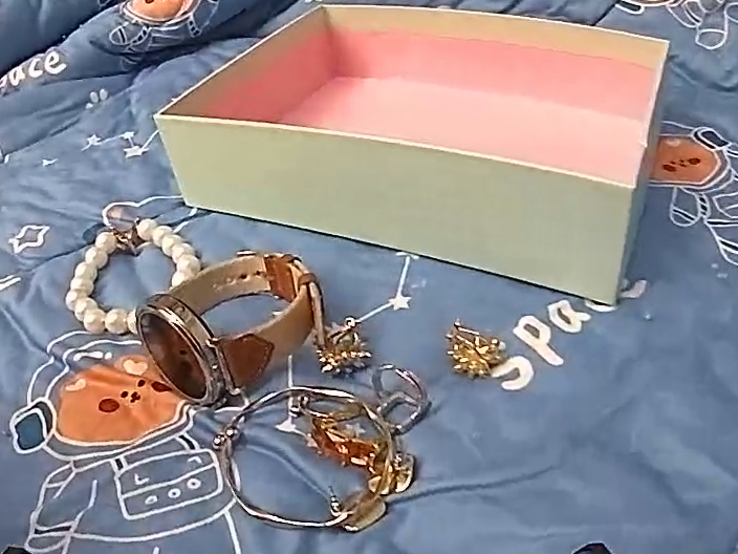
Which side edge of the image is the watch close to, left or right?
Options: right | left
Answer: left
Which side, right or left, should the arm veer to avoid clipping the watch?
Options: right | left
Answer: right
